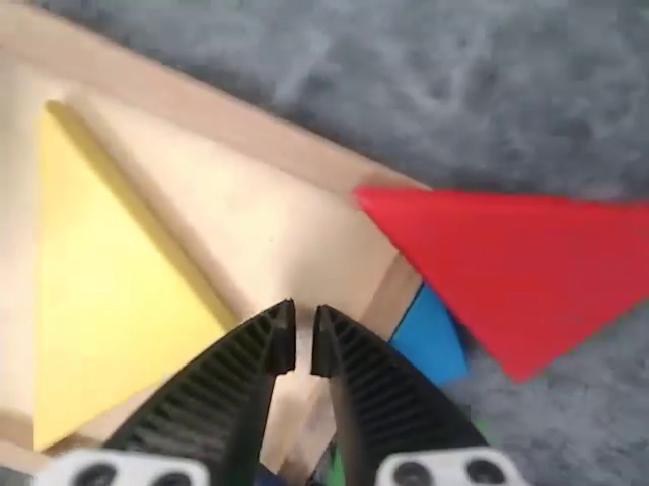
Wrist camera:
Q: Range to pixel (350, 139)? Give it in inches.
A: I'd estimate 4.3 inches.
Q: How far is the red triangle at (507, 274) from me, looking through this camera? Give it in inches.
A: It's about 4.2 inches away.
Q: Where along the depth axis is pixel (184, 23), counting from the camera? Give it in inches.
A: It's about 4.1 inches away.
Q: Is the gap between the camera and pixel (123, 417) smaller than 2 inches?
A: nope
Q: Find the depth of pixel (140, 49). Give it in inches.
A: Somewhere near 4.1 inches.
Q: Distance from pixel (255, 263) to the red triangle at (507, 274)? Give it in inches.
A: I'd say 2.4 inches.
